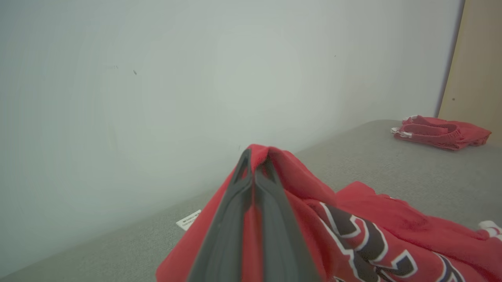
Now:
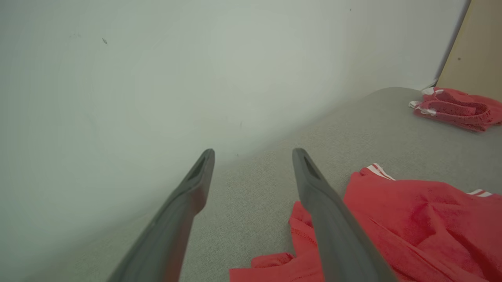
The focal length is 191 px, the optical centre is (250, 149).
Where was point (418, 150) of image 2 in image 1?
[393, 164]
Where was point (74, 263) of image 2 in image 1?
[78, 246]
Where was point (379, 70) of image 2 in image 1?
[370, 107]
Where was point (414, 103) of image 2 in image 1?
[395, 129]
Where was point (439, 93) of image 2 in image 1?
[414, 118]
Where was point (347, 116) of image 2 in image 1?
[334, 140]
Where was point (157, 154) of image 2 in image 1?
[164, 166]
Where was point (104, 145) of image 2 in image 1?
[122, 153]
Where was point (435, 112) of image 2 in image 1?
[411, 134]
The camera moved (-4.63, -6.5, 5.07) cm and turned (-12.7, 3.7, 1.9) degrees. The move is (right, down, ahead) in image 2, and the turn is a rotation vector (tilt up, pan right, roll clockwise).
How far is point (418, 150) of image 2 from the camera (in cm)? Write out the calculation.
In image 1: (393, 164)
Lens distortion: too large to triangulate
Estimated depth ≈ 33.9 cm
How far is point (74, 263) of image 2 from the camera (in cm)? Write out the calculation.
In image 1: (78, 246)
Lens distortion: too large to triangulate
Estimated depth ≈ 26.8 cm
